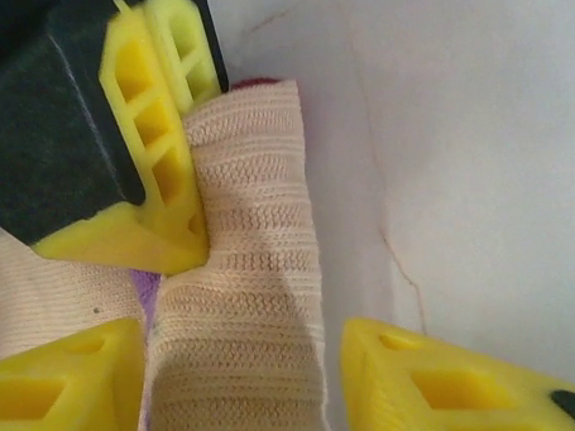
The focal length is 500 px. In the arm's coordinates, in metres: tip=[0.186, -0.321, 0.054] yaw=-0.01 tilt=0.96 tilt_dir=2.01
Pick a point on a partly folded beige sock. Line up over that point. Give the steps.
Partly folded beige sock: pixel (239, 236)
Where the gripper would land: (262, 345)
Error right in the picture ≈ -0.004 m
Error up in the picture ≈ 0.022 m
Picture right, in the arm's axes = (cos(yaw), sin(yaw)) = (cos(-0.01), sin(-0.01)) = (1.000, -0.010)
Picture up, in the arm's axes = (-sin(yaw), cos(yaw)) = (0.010, 1.000)
Move = error right * picture right + error up * picture up = -0.004 * (1.000, -0.010) + 0.022 * (0.010, 1.000) = (-0.004, 0.022) m
Target = tip + move = (0.186, -0.321) + (-0.004, 0.022) = (0.182, -0.299) m
Distance to move = sqrt((-0.004)^2 + 0.022^2) = 0.022 m
Lined up to begin with (within 0.02 m)? 0.022 >= 0.02, so no
